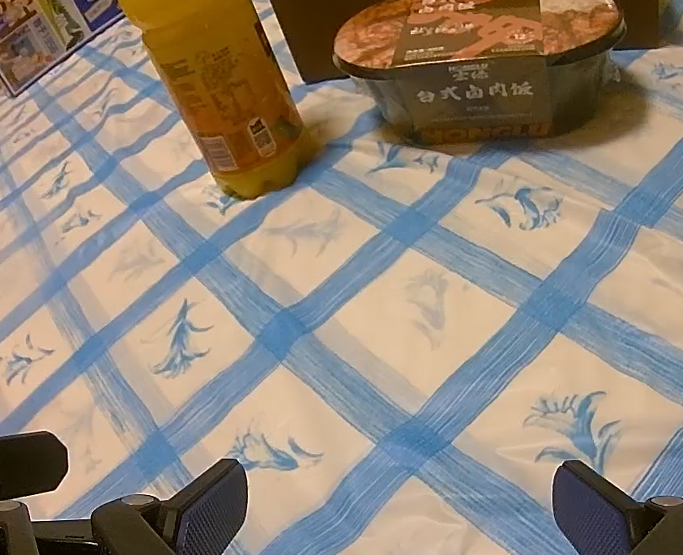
Question: Of point column 663, row 279 and point column 147, row 103, is the latter farther from the camera? Answer yes or no.
Answer: yes

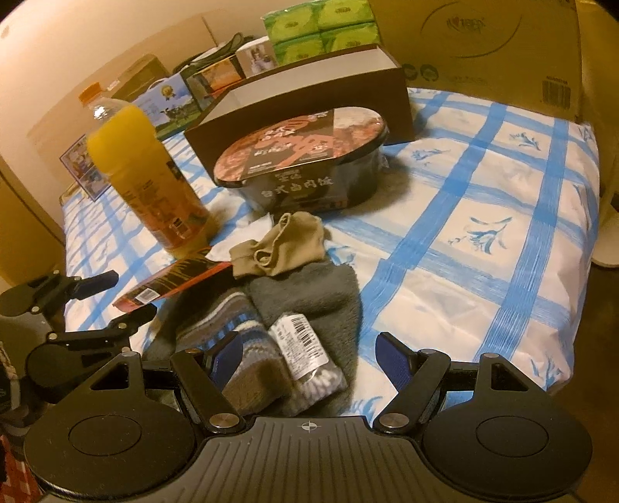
Question: Of point column 413, row 45 and point column 416, row 346, is the latter farther from the camera? Answer yes or no.
Answer: no

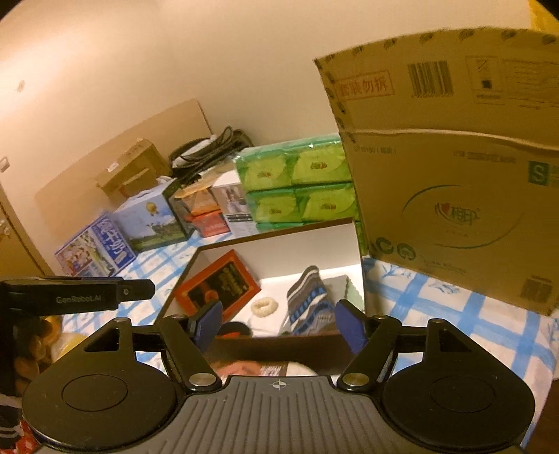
Question: Of point column 103, row 136 and point column 324, row 78, is the latter farther from the camera? Answer yes or no.
Answer: no

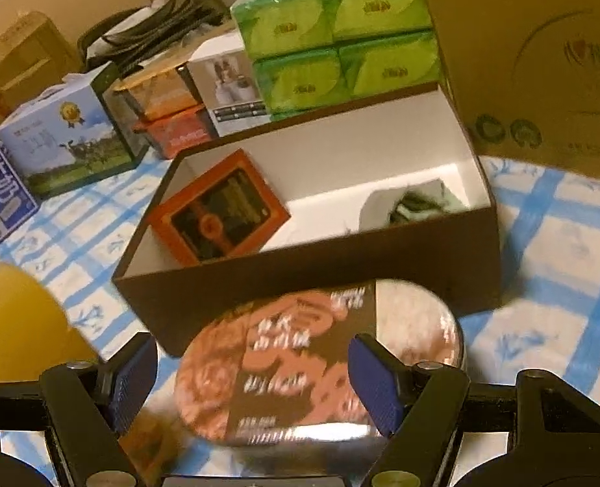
Question: Of point column 77, row 388 and point column 330, row 242, is the latter farther from the camera? Answer yes or no.
Answer: yes

